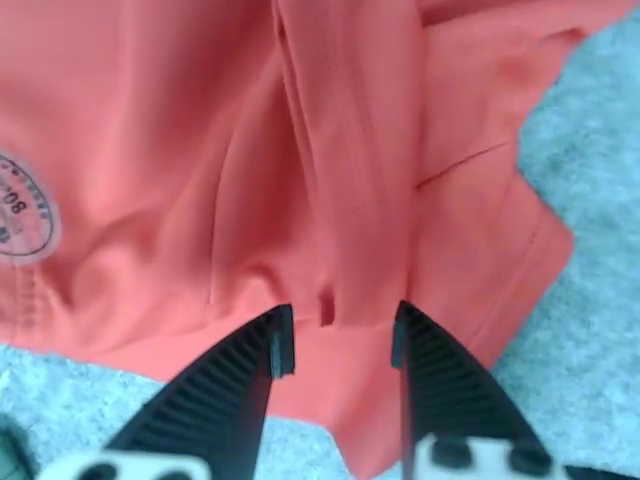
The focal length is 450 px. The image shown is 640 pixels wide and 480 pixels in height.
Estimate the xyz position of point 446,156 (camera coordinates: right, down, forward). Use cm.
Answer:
(3.9, -2.6, 13.8)

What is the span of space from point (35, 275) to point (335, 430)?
118mm

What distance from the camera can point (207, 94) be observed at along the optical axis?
0.423ft

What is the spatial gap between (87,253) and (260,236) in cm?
5.4

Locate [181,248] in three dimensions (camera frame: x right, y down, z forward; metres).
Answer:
(-0.040, 0.002, 0.133)

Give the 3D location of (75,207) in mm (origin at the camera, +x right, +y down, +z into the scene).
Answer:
(-75, -10, 140)

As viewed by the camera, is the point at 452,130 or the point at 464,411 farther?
the point at 452,130

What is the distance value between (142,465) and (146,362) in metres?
0.092

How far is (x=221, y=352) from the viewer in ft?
0.352

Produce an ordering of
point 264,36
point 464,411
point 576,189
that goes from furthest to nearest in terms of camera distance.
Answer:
point 576,189 > point 264,36 > point 464,411

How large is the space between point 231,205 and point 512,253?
0.296ft

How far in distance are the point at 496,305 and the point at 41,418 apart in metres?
0.183

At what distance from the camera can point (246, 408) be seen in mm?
94

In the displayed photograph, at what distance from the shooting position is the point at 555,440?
177mm

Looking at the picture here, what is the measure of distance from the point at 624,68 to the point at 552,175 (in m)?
0.036

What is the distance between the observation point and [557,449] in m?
0.178

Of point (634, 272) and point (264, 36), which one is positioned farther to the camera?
point (634, 272)

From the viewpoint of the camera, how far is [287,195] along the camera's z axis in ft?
0.440

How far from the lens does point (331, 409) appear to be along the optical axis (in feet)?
0.564

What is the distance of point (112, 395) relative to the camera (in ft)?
0.590

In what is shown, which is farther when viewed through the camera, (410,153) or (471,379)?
(410,153)

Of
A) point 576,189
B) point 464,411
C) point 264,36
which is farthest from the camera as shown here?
point 576,189

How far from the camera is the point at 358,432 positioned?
6.75 inches
